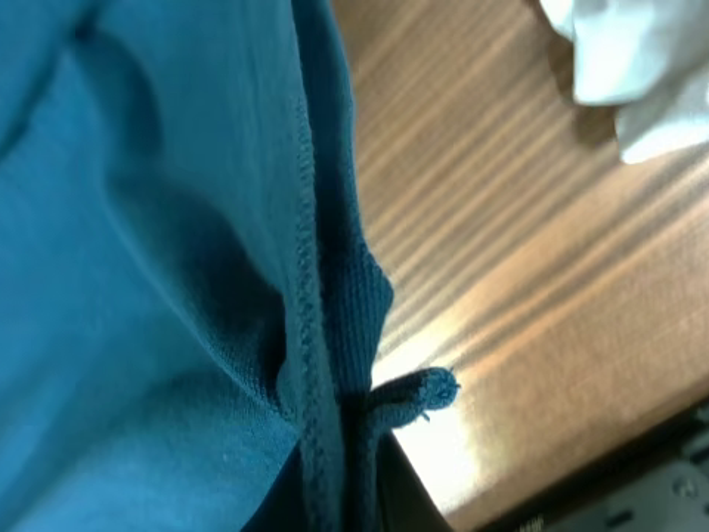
Camera distance of point [495, 58]?
~19.2 cm
which one is more distant point [665, 90] or point [92, 133]
Point [92, 133]
For this image, determine the depth of point [489, 336].
~24.0 cm
Would you say point [560, 417] sits under 10 cm away from the camera? Yes or no?
No
How far away does point [588, 288] sit from the point where this was shot?
~22.3 cm
How far is point [40, 217] from where the picture was taken?
~24.1 cm
What's the spatial distance between point [588, 288] and point [40, 217]?
~27.1 cm
How far apart are point [495, 58] and point [92, 133] in real space, point to point?
~18.0 cm
